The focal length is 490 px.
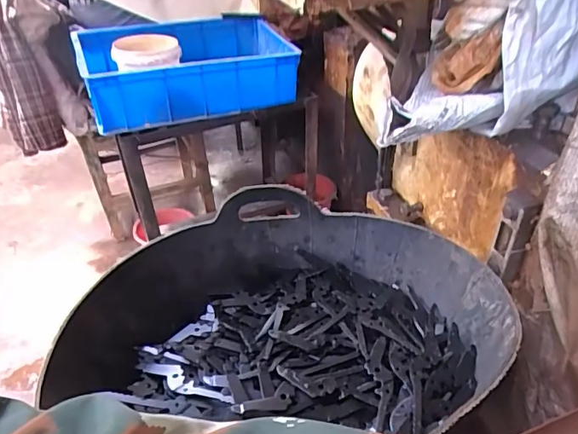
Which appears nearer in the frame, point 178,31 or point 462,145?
point 462,145

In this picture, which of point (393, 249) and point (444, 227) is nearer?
point (393, 249)

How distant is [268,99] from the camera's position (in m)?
1.25

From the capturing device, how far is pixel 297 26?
1.65 m

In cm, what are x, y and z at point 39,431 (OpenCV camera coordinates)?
(-9.9, 8.5, 19.4)

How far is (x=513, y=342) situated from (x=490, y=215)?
19.6cm

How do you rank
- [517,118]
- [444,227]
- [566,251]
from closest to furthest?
[566,251] < [517,118] < [444,227]

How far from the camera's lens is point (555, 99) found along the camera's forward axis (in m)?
0.49

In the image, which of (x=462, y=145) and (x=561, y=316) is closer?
(x=561, y=316)

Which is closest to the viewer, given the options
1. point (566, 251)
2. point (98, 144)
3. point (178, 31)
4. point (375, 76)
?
point (566, 251)

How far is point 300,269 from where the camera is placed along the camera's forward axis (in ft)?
2.15

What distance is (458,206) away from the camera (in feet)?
2.11

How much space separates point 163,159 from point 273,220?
5.971 ft

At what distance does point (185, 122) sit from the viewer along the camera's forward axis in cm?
128.2

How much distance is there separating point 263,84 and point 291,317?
799 millimetres

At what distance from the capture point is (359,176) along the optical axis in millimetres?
1874

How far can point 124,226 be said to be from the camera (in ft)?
6.65

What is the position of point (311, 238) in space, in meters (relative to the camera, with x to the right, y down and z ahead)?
(0.030, 0.029, 0.644)

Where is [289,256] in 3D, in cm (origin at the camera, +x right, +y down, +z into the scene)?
(0.1, 5.4, 65.9)

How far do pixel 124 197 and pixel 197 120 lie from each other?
31.73 inches

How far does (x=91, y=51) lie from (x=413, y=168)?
1128 millimetres

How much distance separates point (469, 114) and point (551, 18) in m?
0.11

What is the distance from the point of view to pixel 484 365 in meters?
0.48
